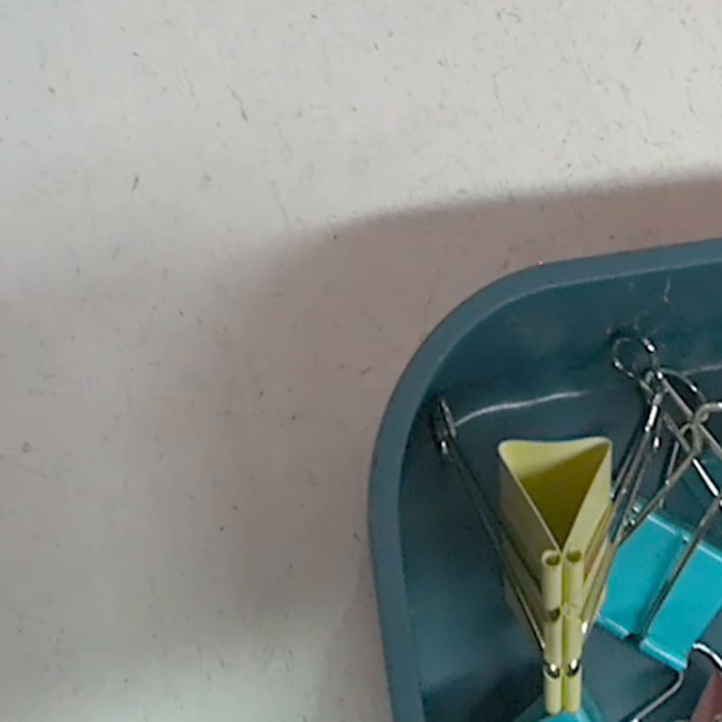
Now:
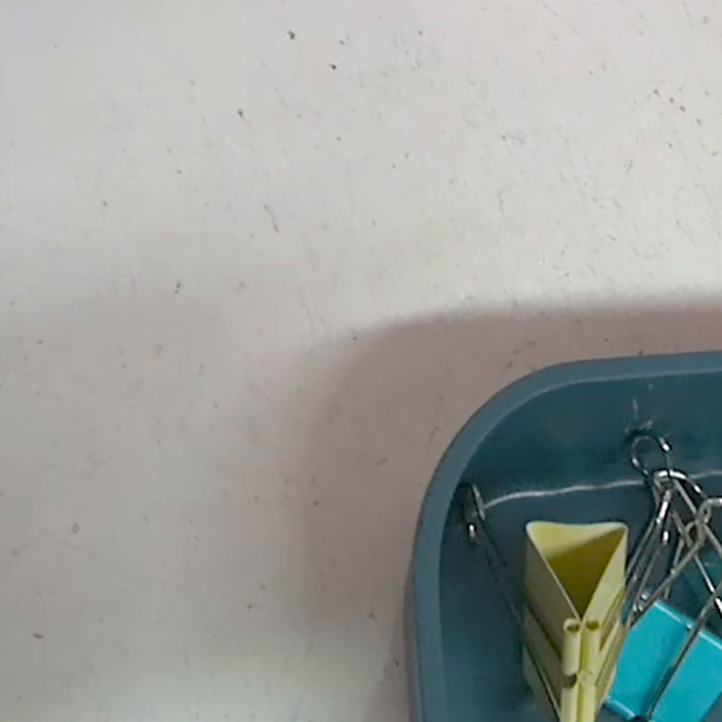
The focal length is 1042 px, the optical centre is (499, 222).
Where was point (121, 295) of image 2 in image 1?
[73, 191]
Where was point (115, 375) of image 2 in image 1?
[68, 280]
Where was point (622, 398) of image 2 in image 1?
[629, 301]
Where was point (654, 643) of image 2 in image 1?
[648, 557]
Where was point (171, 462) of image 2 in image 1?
[132, 374]
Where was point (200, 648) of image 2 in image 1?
[168, 575]
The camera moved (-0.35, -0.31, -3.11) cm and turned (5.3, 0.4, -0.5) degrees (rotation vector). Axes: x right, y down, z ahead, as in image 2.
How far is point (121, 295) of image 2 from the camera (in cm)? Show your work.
In image 1: (73, 191)
Lens distortion: small
Without the rotation = (73, 191) rotated by (-5.3, -0.4, 0.5) degrees = (64, 284)
Parallax in x = 64 - 121 = -57 px
Pixels from centre = 64 - 499 = -435 px
Depth = (focal length * move right - pixels from centre * move ahead) / parallax = (1042 * (-0.35) - (-435) * (-3.11)) / (-57) = (-364.7 - 1352.85) / (-57) = -1717.55 / (-57) = 30.1 cm
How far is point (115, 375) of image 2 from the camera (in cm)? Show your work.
In image 1: (68, 280)
Lens distortion: small, but non-square pixels can throw off triangulation
Depth: about 28.9 cm
